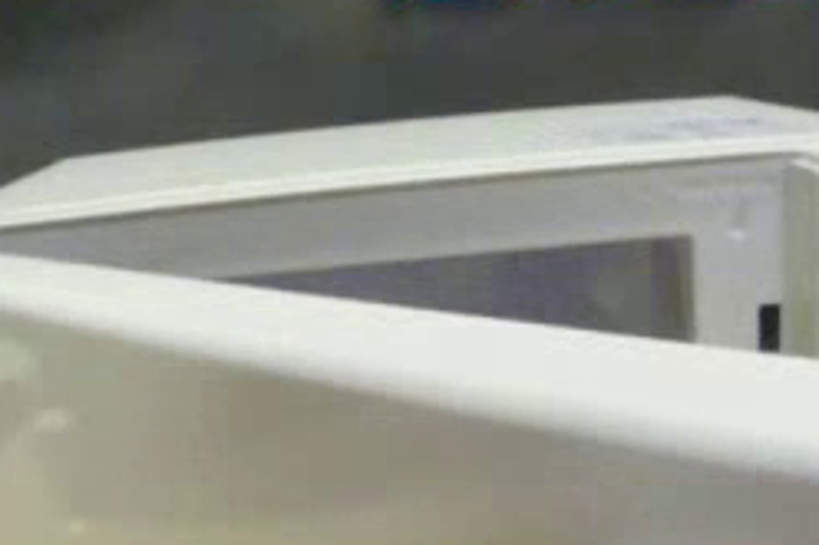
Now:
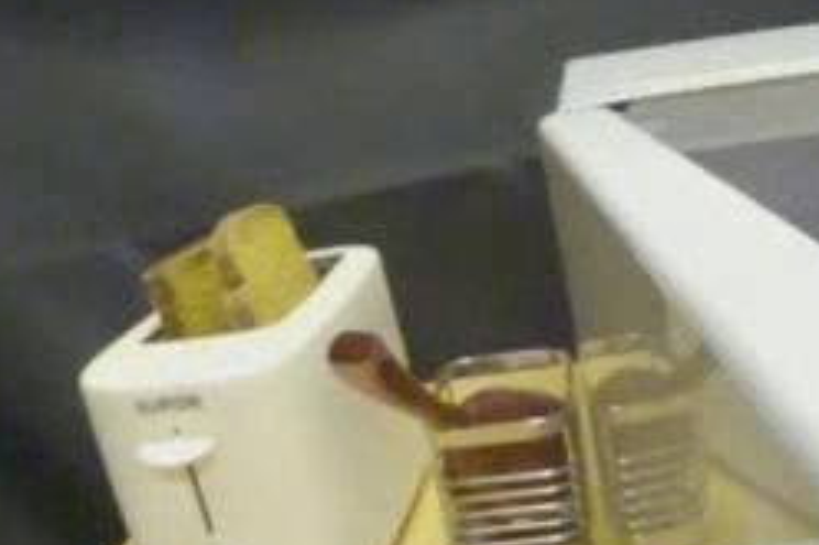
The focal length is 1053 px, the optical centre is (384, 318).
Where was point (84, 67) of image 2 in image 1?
out of view
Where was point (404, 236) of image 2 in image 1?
out of view
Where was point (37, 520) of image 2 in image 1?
out of view
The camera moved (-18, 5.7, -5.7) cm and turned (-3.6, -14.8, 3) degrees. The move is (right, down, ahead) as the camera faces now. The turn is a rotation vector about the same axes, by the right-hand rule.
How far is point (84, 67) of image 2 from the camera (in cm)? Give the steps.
Same point in image 1: out of view, so can't triangulate
Depth by eye: about 86.7 cm
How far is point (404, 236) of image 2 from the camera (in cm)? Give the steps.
Same point in image 1: out of view, so can't triangulate
Depth by eye: about 88.5 cm
